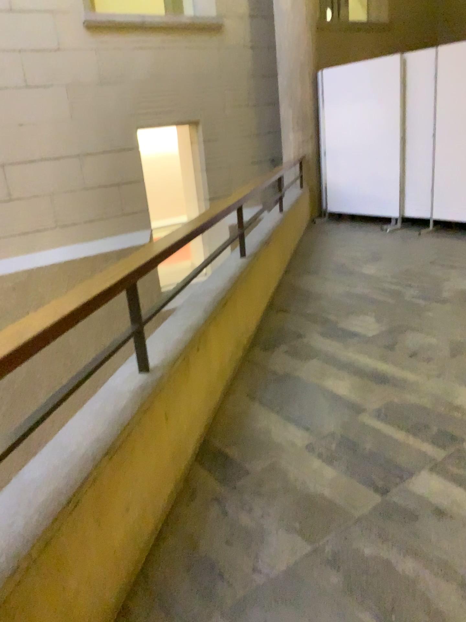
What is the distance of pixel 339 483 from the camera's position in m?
2.05

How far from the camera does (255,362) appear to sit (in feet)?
10.5

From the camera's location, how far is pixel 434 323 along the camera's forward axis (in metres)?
3.51

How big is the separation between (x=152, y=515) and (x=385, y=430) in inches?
44.3

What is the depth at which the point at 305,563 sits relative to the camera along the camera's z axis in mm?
1690

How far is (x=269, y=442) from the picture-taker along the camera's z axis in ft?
7.75

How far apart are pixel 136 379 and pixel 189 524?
58cm

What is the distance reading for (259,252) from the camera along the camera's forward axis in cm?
395

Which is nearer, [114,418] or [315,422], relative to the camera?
[114,418]

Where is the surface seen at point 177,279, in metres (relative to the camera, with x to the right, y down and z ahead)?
(-0.32, -0.14, 3.01)

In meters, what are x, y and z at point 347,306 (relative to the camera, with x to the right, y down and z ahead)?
(0.89, 0.02, 3.99)

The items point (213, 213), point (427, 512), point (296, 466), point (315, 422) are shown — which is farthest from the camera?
point (213, 213)

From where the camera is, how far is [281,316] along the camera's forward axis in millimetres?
3912

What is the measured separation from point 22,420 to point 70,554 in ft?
1.22

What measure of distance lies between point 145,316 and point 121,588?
3.43 feet

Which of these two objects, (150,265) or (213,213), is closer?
(150,265)

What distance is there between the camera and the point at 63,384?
59.5 inches

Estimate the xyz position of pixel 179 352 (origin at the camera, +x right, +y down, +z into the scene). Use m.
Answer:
(-0.22, 0.21, 2.21)

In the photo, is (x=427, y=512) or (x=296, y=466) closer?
(x=427, y=512)

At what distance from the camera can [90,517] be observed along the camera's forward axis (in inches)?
56.6

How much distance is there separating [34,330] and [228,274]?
208 centimetres

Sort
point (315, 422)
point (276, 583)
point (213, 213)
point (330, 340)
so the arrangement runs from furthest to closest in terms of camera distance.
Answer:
point (330, 340), point (213, 213), point (315, 422), point (276, 583)

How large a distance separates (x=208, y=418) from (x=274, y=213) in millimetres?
2598
